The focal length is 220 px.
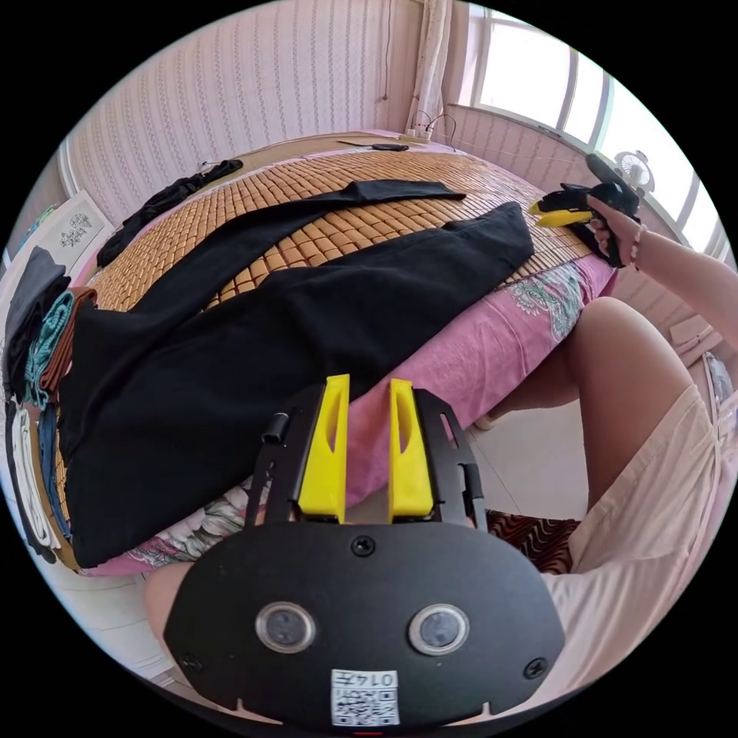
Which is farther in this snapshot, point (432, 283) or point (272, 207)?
point (272, 207)

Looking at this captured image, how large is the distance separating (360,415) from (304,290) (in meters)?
0.15

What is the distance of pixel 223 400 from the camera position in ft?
0.59

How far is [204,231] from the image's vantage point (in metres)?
0.36

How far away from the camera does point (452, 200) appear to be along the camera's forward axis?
16.41 inches

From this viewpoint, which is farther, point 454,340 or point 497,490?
point 497,490

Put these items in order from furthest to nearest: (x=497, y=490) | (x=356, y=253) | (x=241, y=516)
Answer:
1. (x=497, y=490)
2. (x=356, y=253)
3. (x=241, y=516)

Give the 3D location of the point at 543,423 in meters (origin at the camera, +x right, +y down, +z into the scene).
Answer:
(0.820, 0.226, 0.816)

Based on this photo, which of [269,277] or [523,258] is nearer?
[269,277]

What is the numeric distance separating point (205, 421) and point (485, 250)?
18.11 inches

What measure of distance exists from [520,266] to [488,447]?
2.311 feet

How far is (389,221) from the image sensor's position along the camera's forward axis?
34.8 cm

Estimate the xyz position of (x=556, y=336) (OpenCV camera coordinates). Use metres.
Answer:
(0.324, -0.070, 0.291)

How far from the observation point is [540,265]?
0.32 meters

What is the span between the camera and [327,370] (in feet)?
0.66

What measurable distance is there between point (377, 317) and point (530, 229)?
0.55 m

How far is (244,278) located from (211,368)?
0.507ft

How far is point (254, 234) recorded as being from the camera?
323 millimetres

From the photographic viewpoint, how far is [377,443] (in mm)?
203

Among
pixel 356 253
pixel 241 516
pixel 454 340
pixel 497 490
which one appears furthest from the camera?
pixel 497 490

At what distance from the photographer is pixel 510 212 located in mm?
364

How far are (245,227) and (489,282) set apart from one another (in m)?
0.46

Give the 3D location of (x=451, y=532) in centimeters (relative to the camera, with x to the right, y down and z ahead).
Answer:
(2.2, 4.3, 4.8)
